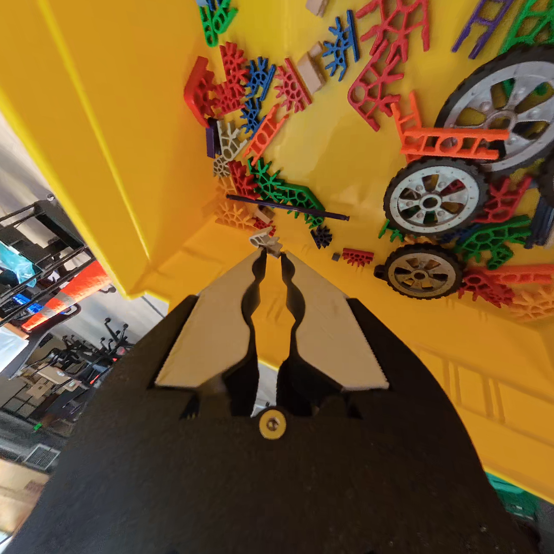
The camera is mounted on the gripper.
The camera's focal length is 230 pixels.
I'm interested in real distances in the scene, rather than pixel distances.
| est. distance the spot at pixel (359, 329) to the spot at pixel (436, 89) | 11cm |
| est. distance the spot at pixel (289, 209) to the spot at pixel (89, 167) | 11cm |
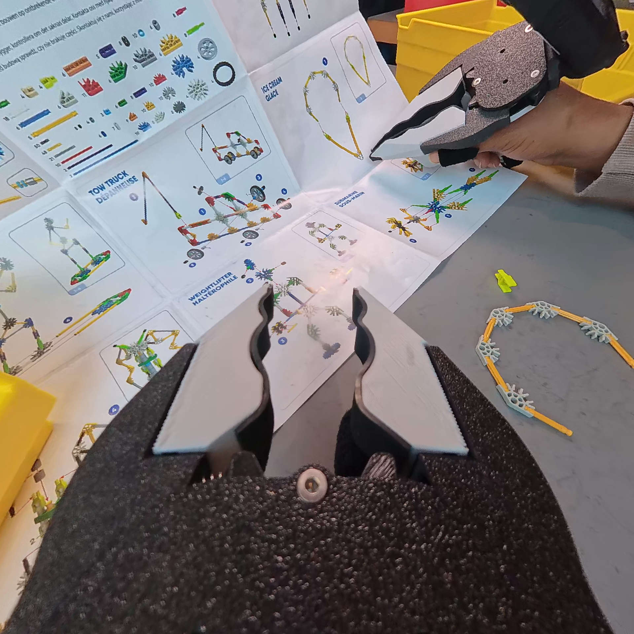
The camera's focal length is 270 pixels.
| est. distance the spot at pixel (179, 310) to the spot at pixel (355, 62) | 35cm |
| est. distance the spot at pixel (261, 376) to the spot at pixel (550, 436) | 18cm |
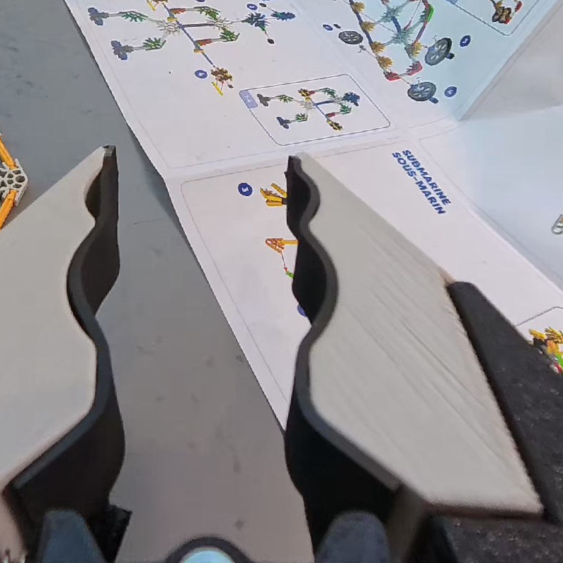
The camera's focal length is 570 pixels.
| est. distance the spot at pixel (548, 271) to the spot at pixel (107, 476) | 24cm |
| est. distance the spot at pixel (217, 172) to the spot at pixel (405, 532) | 21cm |
